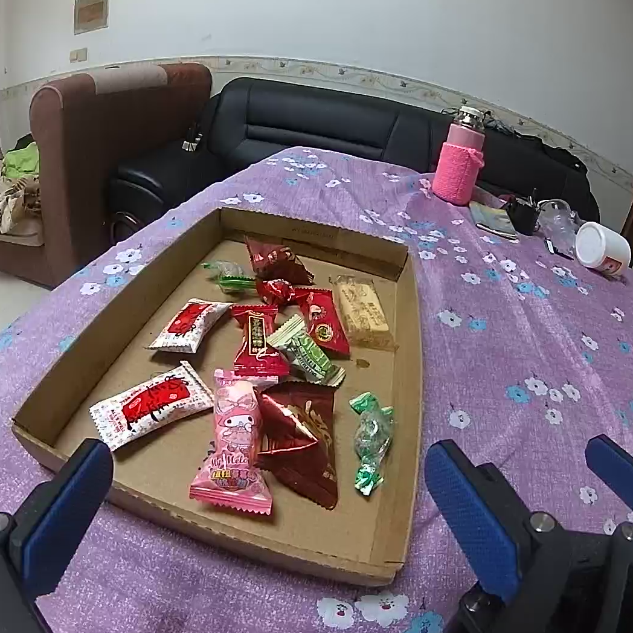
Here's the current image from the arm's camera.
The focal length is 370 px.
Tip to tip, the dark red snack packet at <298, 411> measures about 6.2cm.
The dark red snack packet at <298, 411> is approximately 3.8cm in width.
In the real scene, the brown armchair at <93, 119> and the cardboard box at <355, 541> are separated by 140.6cm, point to point.
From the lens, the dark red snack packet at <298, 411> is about 19.5cm away.
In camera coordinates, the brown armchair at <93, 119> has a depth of 104.9cm.
